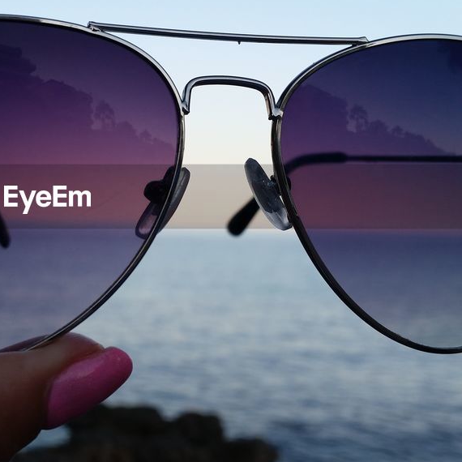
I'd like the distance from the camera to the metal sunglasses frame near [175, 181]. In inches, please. I'd estimate 5.8 inches.
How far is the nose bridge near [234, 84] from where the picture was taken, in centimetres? The camera is 15.6 centimetres from the nose bridge near [234, 84].
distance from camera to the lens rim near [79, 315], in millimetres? Depth: 144 millimetres.
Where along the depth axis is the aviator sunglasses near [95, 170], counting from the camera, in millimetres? Estimated at 144 millimetres.
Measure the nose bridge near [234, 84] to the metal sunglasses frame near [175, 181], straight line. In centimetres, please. Around 2.2 centimetres, point to point.
